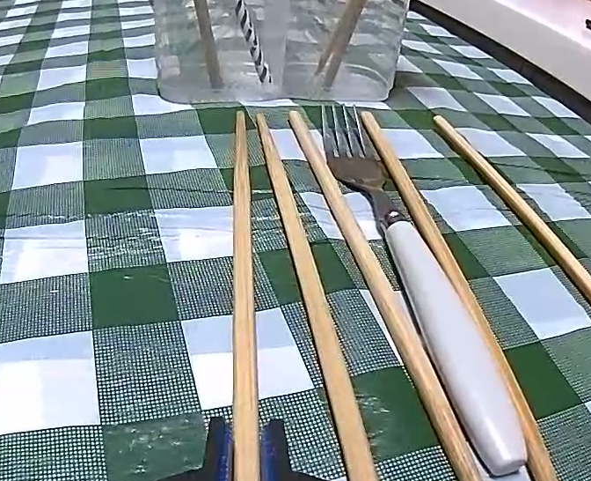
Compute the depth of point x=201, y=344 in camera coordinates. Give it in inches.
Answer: It's 5.9 inches away.
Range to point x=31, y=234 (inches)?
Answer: Roughly 7.1 inches from the viewpoint.
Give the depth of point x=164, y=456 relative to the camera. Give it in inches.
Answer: About 4.7 inches from the camera.
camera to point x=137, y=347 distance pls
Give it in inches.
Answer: Estimated at 5.7 inches.
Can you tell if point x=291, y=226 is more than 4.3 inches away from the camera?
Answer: Yes.
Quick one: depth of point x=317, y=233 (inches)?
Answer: 7.7 inches from the camera.
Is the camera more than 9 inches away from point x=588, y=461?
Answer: No.
